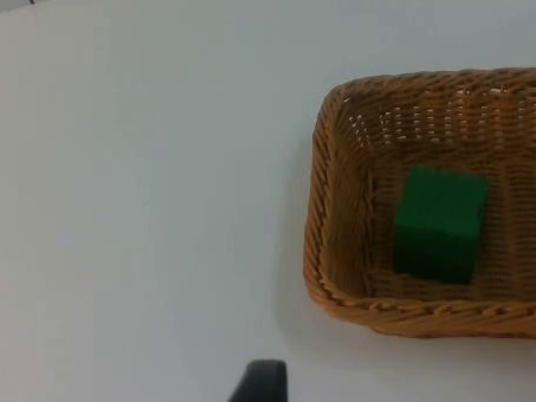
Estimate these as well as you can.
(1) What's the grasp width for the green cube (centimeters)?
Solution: My estimate is 5.0 cm.
